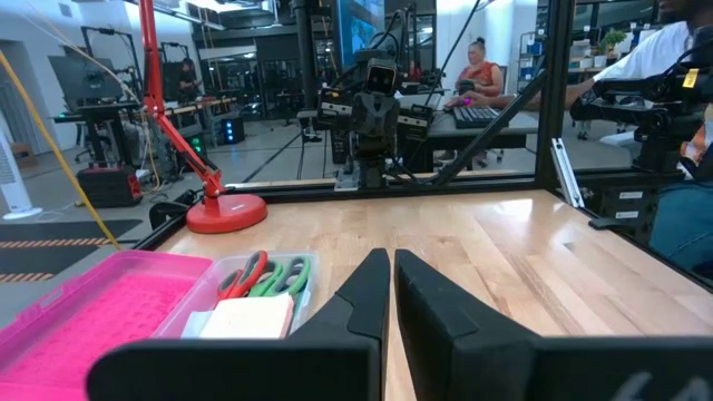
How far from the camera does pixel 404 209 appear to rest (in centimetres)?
69.0

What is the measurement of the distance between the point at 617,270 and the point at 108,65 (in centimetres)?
532.3

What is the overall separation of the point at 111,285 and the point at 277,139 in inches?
185.42

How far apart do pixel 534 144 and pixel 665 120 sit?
42.4 centimetres

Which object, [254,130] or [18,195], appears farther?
[254,130]

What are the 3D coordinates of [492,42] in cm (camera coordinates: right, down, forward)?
(183.2, -220.1, 490.9)

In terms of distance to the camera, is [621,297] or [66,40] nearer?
[621,297]

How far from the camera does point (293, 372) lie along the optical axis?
3.6 cm

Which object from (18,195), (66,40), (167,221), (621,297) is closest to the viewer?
(621,297)

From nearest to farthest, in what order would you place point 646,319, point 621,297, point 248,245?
1. point 646,319
2. point 621,297
3. point 248,245

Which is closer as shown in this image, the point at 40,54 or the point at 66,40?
the point at 66,40

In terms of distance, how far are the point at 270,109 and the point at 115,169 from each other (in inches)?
91.38

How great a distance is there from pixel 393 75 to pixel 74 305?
525 mm

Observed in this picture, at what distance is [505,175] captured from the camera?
2.616ft

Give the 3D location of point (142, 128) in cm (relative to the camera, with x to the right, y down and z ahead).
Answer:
(-251.6, -86.9, 415.1)

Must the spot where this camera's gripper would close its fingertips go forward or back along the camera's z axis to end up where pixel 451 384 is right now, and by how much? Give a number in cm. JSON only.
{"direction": "back", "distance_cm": 4.9}

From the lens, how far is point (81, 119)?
3.66m

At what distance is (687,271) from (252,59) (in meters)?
5.46

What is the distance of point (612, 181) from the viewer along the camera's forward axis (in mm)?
736

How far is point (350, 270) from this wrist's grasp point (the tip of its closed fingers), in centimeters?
38.3

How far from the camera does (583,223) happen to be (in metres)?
0.58

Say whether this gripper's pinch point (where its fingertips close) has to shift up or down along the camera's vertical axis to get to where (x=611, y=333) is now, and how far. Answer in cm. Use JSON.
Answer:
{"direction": "down", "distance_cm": 10.4}

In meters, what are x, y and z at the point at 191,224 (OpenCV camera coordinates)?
(-0.302, 0.037, 0.645)

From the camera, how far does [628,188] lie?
738mm

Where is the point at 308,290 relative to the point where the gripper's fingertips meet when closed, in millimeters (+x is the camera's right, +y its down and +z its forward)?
(-67, 78, 294)

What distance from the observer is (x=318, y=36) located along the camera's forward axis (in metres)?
1.19

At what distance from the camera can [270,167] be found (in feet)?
12.80
